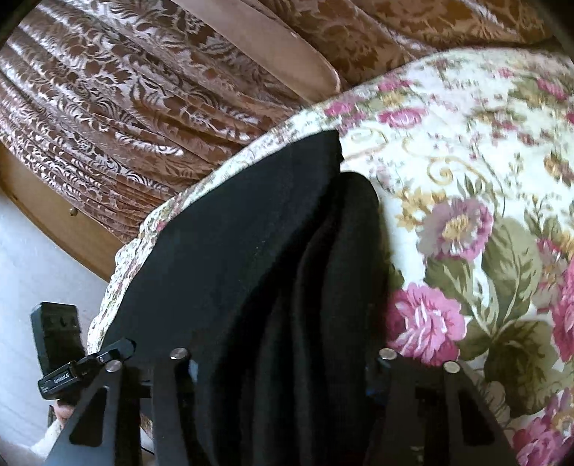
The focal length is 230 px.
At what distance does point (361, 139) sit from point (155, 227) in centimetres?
67.7

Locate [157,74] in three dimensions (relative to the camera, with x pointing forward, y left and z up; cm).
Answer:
(38.0, 30.0, 38.2)

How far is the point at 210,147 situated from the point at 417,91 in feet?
1.699

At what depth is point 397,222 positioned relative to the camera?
0.500 ft

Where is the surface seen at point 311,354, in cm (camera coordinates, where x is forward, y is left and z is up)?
(9.0, -1.1, -5.3)

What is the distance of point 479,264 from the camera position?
3.71 inches

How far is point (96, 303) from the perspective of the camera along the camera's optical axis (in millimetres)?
1335

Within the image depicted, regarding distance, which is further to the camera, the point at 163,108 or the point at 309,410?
the point at 163,108

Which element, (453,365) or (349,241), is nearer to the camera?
(453,365)

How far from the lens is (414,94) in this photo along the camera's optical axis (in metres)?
0.244

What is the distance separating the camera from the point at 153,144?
54.2 centimetres

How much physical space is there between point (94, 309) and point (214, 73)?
193.7cm

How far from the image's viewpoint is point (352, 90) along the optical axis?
35.3 centimetres

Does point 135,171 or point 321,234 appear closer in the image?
point 321,234

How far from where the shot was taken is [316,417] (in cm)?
6.8

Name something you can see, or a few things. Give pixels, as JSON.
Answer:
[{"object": "bedspread", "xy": [492, 174]}, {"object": "pants", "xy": [250, 256]}]

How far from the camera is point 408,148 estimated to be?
0.632ft

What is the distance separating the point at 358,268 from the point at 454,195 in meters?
0.098
